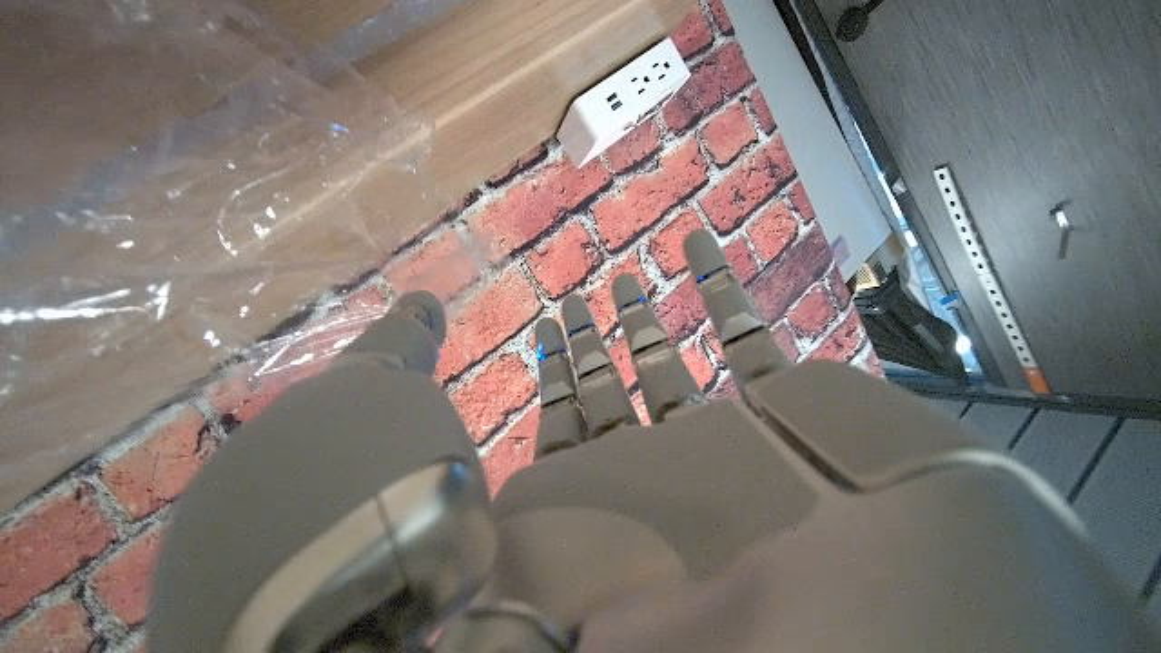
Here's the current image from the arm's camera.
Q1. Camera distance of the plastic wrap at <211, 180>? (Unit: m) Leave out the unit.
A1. 0.175

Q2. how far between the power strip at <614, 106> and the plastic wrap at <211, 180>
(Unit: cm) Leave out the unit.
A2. 33.9

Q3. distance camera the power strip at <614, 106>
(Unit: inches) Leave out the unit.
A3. 15.9

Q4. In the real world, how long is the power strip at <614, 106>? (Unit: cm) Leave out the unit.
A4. 14.8

